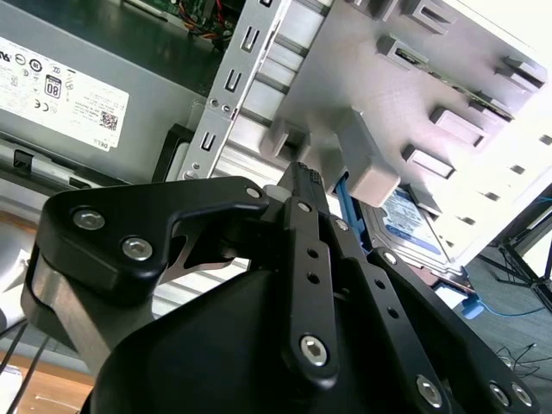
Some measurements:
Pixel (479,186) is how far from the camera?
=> 39.8 cm
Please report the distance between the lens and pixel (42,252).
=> 7.3 cm
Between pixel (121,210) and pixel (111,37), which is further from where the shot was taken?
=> pixel (111,37)
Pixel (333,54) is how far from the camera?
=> 32.3 cm
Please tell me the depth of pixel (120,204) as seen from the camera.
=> 8.2 cm
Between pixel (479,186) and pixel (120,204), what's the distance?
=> 42.1 cm
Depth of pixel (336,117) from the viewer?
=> 35.5 cm
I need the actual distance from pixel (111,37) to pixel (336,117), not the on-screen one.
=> 22.1 cm
